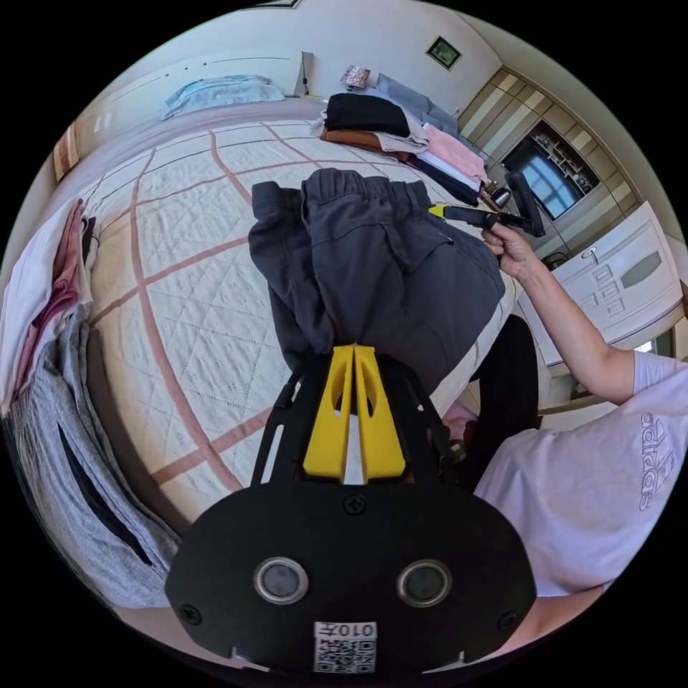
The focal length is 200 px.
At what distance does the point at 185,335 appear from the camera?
0.16 metres

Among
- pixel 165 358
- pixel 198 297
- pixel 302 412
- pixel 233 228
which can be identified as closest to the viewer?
pixel 302 412

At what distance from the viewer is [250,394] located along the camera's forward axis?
170 millimetres

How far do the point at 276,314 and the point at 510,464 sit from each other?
471 mm

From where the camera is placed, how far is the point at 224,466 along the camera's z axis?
0.465 ft

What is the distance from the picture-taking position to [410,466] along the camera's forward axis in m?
0.06

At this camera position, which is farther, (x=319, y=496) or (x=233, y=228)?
(x=233, y=228)

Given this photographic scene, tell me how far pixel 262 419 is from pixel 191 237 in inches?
9.91

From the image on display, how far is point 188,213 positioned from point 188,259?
108mm

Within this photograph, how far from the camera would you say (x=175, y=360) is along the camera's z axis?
0.15 meters

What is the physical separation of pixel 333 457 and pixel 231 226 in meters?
0.30

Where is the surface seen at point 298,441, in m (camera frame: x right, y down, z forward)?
(-0.018, 0.034, 0.070)

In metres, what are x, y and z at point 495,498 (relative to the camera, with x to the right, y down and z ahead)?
(0.279, 0.273, 0.247)

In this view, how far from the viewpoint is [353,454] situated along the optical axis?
0.621ft

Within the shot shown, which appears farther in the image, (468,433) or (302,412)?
(468,433)

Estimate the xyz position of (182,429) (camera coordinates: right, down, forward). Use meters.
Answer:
(-0.147, 0.070, 0.137)

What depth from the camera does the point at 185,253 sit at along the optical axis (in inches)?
7.35

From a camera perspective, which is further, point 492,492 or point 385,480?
point 492,492

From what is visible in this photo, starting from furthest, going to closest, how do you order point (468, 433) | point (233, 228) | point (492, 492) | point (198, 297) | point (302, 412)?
point (468, 433)
point (492, 492)
point (233, 228)
point (198, 297)
point (302, 412)

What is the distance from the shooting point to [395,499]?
4.7cm

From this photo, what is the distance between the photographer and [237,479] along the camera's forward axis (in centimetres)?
14.3

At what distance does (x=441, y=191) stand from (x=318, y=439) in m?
0.81

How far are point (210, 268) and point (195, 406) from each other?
15.5 centimetres
